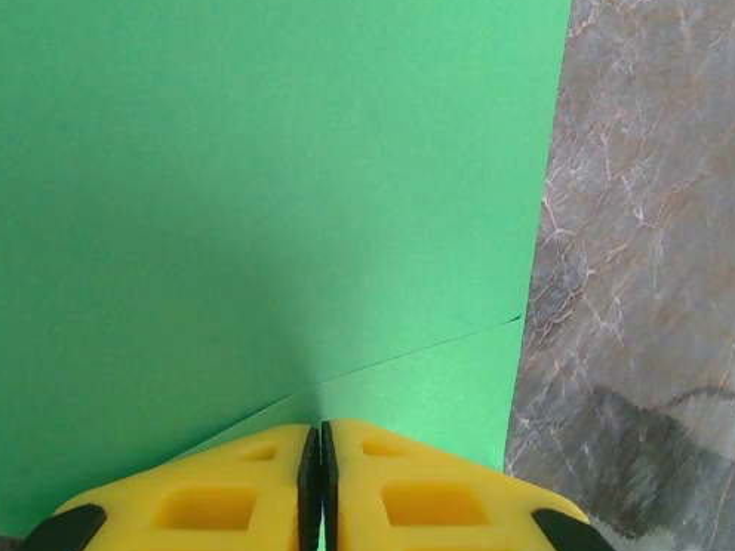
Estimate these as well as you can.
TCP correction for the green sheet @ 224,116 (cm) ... left 1.2, up 5.3
